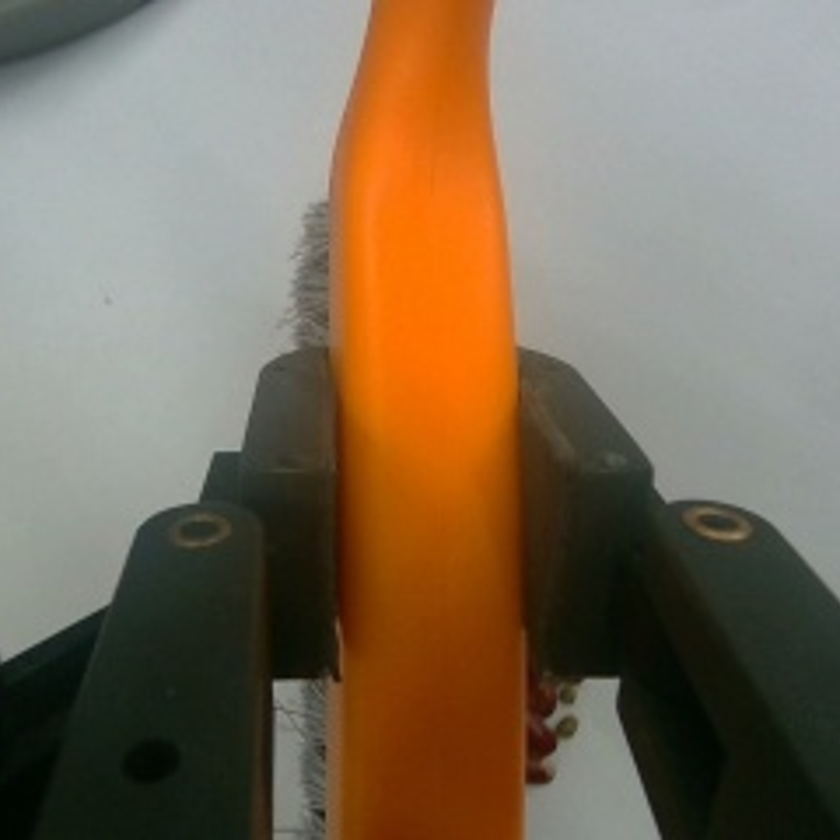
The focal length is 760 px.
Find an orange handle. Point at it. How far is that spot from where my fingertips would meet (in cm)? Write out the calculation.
Where the fingertips would meet: pixel (415, 464), depth ≈ 11.2 cm
Orange handle: pixel (425, 701), depth ≈ 8.5 cm
Forward = object depth − fingertip depth = 8.5 − 11.2 = -2.7 cm
Right of the fingertips ≈ -0.1 cm
Down from the fingertips ≈ 2.5 cm
Total distance = √(forward² + right² + down²) = √((-2.7)² + (-0.1)² + 2.5²) = 3.7 cm
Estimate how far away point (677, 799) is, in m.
0.067
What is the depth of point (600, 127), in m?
0.246
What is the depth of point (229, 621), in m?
0.061
